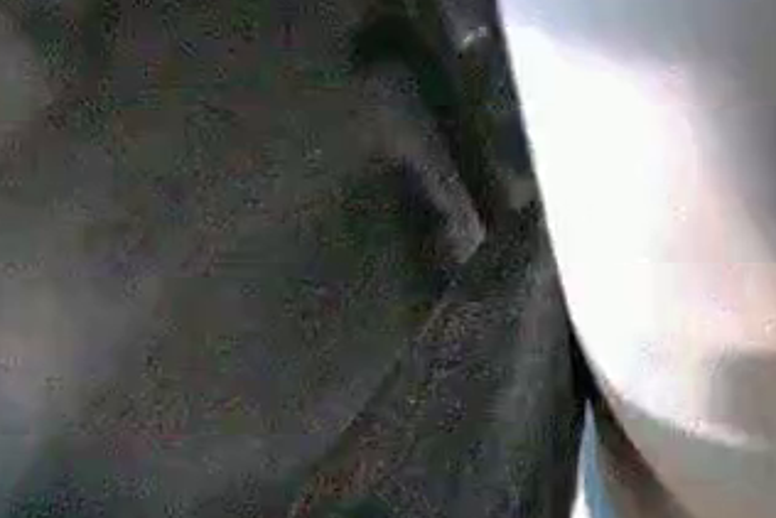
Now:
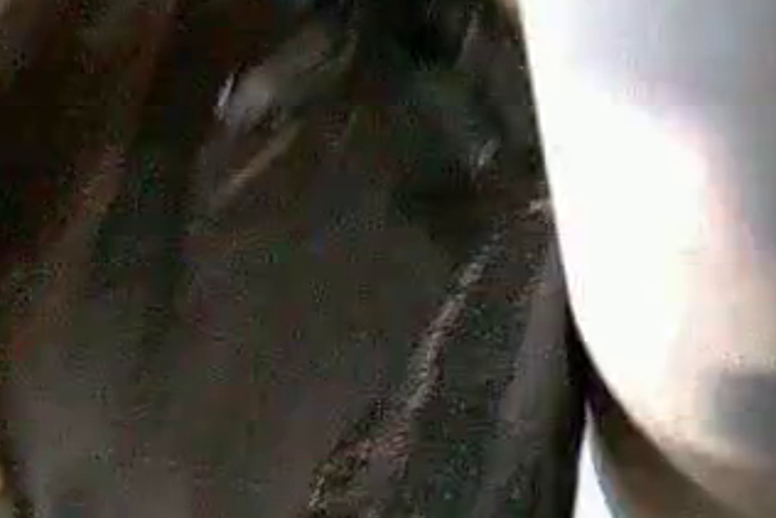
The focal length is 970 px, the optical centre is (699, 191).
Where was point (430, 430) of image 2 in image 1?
on the gripper
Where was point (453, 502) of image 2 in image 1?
on the gripper
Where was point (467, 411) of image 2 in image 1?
on the gripper
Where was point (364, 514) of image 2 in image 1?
on the gripper
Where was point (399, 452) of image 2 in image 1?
on the gripper
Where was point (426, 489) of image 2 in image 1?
on the gripper
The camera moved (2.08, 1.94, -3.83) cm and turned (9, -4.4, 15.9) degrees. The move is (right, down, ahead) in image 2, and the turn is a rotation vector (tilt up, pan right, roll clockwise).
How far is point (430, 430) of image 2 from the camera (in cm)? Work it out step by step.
Same point in image 1: it moves with the camera, so can't triangulate
Estimated depth ≈ 7.0 cm
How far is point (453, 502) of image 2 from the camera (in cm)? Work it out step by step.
Same point in image 1: it moves with the camera, so can't triangulate
Estimated depth ≈ 6.5 cm
